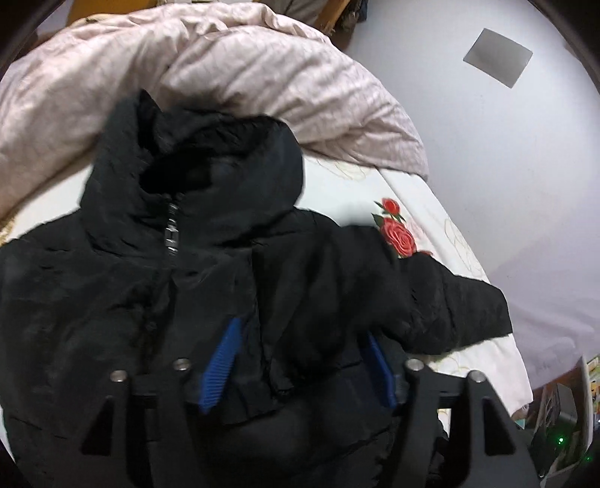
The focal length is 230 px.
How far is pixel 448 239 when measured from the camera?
0.443 m

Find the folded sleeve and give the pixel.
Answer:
(322, 300)

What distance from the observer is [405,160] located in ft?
1.721

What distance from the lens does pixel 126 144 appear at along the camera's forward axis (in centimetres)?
18.6

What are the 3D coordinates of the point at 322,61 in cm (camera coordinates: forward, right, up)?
(34.4, 5.3, 40.5)

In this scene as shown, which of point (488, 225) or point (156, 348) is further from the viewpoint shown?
point (488, 225)

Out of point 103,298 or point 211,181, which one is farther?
point 211,181

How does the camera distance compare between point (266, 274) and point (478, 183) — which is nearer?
point (266, 274)

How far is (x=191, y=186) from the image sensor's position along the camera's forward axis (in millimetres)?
215

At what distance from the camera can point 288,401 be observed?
0.538ft

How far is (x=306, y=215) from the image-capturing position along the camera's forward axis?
286 mm

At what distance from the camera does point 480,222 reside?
89.7 centimetres

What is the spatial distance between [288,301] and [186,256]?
0.106 metres

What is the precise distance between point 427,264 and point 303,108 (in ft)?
1.159

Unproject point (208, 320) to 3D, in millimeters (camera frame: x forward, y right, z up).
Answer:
(179, -74, -53)

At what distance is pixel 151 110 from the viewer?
0.229 m

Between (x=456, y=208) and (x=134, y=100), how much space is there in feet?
4.454

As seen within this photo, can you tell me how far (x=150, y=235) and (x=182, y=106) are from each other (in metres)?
0.278
